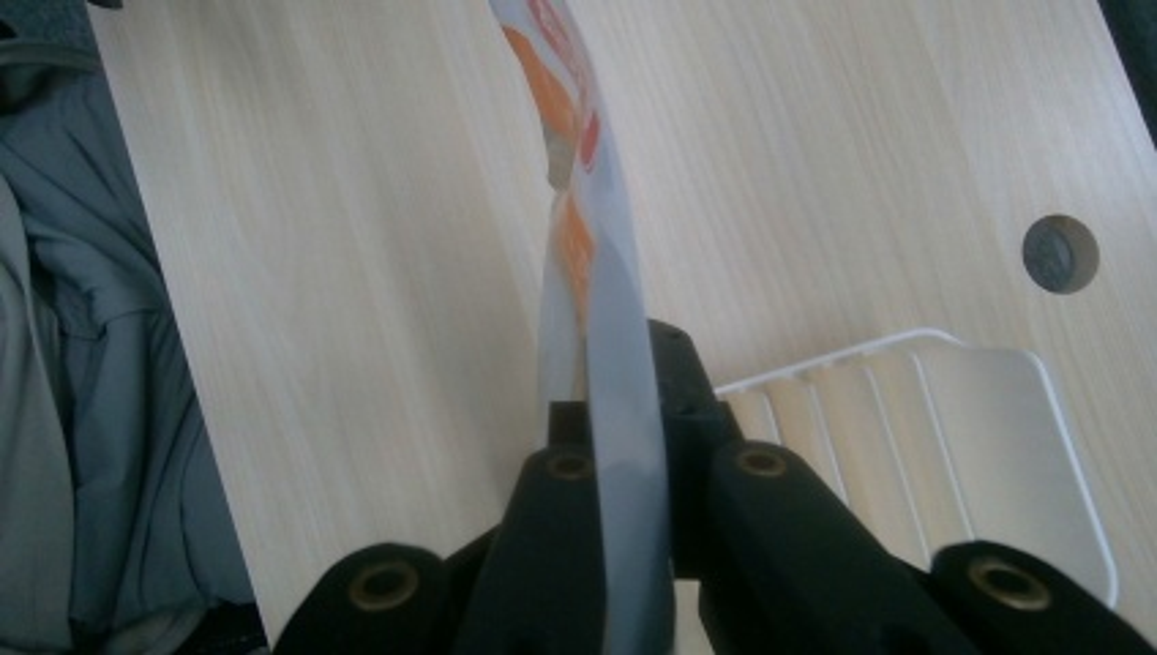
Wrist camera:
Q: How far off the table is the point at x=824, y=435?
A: 4.8 centimetres
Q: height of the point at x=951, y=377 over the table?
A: 5.0 centimetres
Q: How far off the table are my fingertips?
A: 23.1 centimetres
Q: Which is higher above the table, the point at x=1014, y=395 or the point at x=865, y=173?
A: the point at x=1014, y=395
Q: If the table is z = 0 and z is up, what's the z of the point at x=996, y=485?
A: 5.1 centimetres
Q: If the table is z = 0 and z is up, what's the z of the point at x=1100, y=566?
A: 8.9 centimetres
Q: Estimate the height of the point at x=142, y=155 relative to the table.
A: 0.0 centimetres
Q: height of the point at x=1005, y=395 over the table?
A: 7.1 centimetres
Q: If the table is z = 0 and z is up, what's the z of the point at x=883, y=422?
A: 5.7 centimetres
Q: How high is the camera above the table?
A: 34.3 centimetres
